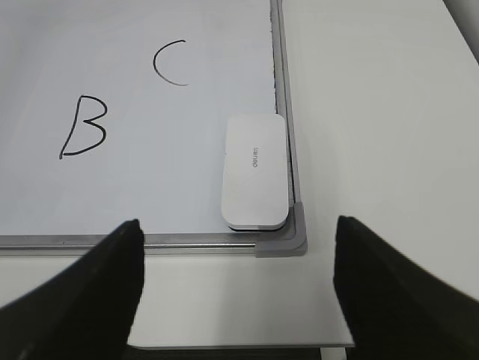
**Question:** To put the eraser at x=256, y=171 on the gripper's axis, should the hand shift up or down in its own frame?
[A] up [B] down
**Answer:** B

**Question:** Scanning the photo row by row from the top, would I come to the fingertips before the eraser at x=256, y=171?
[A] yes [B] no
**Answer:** B

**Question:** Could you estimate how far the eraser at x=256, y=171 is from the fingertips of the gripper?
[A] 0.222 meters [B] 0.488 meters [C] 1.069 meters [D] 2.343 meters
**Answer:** A

